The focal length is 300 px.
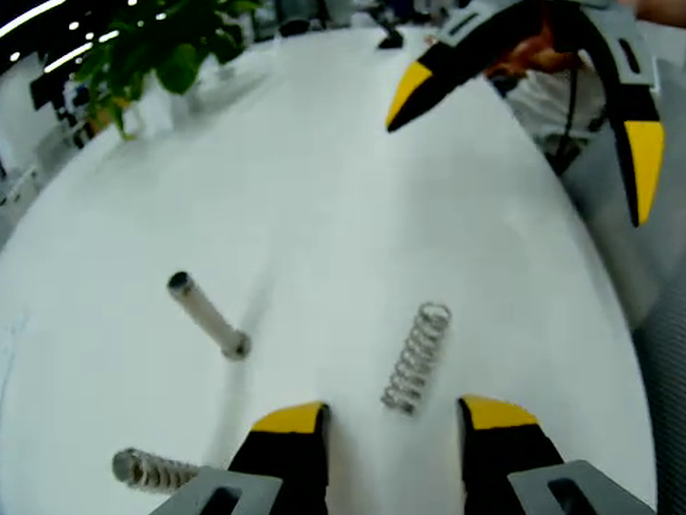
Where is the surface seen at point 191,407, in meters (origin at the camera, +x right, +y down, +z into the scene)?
(-0.082, 0.076, 0.128)

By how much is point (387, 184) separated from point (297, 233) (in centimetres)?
7.8

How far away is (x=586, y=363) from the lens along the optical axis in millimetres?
107

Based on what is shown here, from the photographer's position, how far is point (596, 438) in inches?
3.19

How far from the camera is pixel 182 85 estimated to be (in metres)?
0.367

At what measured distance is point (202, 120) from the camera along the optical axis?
1.404 feet

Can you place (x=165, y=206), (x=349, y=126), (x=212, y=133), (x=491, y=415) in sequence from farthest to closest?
(x=212, y=133)
(x=349, y=126)
(x=165, y=206)
(x=491, y=415)

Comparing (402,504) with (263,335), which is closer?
(402,504)

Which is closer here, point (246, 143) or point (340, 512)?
point (340, 512)

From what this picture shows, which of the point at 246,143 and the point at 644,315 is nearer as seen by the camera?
the point at 644,315

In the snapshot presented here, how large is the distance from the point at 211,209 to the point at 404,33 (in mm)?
1166

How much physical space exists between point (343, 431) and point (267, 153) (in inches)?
10.31

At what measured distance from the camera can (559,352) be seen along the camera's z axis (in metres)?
0.115

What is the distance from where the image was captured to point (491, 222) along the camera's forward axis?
0.592 ft

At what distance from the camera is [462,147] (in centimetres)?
24.9

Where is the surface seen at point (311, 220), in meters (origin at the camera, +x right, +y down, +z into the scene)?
(-0.022, -0.025, 0.205)

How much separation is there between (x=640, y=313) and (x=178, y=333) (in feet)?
0.941

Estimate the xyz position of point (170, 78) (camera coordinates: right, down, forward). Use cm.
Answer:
(-27.7, -27.0, 34.5)

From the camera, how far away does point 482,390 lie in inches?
4.47

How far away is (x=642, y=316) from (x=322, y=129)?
1.101ft

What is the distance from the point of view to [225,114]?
417 mm

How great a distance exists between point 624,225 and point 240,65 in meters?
1.048

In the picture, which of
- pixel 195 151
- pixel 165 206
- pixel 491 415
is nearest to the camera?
pixel 491 415
